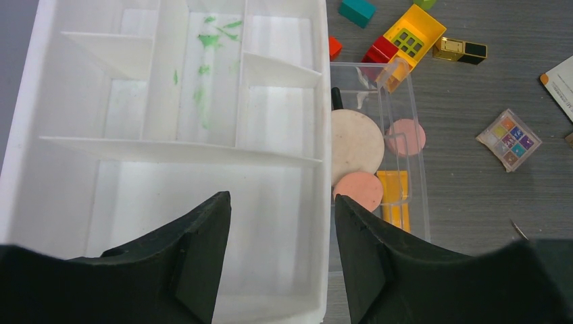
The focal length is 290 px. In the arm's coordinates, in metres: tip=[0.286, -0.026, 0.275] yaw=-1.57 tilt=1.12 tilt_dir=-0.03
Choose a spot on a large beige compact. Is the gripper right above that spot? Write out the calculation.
Large beige compact: pixel (357, 134)
Spot straight below the gripper: (278, 209)
Offset right in the picture ≈ 0.090 m
Offset up in the picture ≈ 0.091 m
Picture right, in the arm's axes = (cos(yaw), sin(yaw)) = (cos(-1.57), sin(-1.57)) = (0.001, -1.000)
Picture up, in the arm's axes = (-sin(yaw), cos(yaw)) = (1.000, 0.001)
Move = offset right * picture right + offset up * picture up = 0.090 * (0.001, -1.000) + 0.091 * (1.000, 0.001) = (0.091, -0.090) m
Target = tip + move = (0.286, -0.026) + (0.091, -0.090) = (0.377, -0.116) m
Length of the move = sqrt(0.091^2 + (-0.090)^2) = 0.128 m
Lined up (within 0.02 m)? 0.128 >= 0.02, so no
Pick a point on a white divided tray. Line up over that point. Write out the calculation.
White divided tray: pixel (173, 104)
Spot straight below the gripper: (278, 209)
Offset right in the picture ≈ -0.073 m
Offset up in the picture ≈ 0.070 m
Picture right, in the arm's axes = (cos(yaw), sin(yaw)) = (cos(-1.57), sin(-1.57)) = (0.001, -1.000)
Picture up, in the arm's axes = (-sin(yaw), cos(yaw)) = (1.000, 0.001)
Move = offset right * picture right + offset up * picture up = -0.073 * (0.001, -1.000) + 0.070 * (1.000, 0.001) = (0.070, 0.073) m
Target = tip + move = (0.286, -0.026) + (0.070, 0.073) = (0.356, 0.047) m
Length of the move = sqrt(0.070^2 + 0.073^2) = 0.101 m
Lined up already (within 0.02 m)? 0.101 >= 0.02, so no
